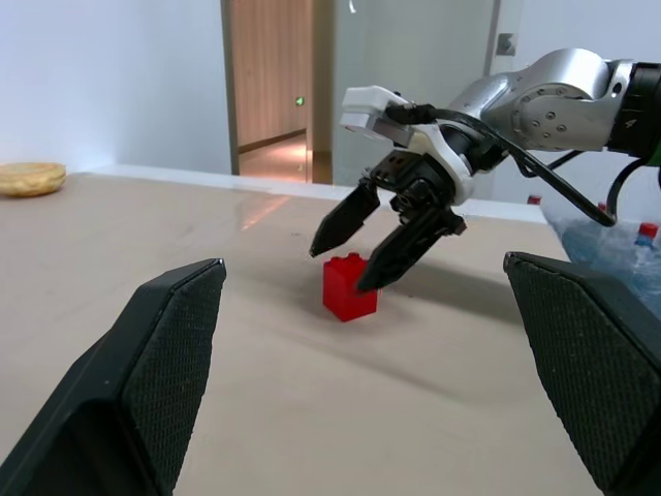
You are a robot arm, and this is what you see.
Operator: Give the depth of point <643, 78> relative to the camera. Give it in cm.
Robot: Its depth is about 24.1 centimeters.
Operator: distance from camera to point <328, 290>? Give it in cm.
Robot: Around 30.1 centimeters.
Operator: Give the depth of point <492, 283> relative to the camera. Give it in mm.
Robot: Roughly 345 millimeters.
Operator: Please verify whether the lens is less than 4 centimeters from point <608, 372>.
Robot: no
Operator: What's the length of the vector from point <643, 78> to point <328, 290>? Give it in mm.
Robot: About 239 millimeters.
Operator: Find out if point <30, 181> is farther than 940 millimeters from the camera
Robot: no
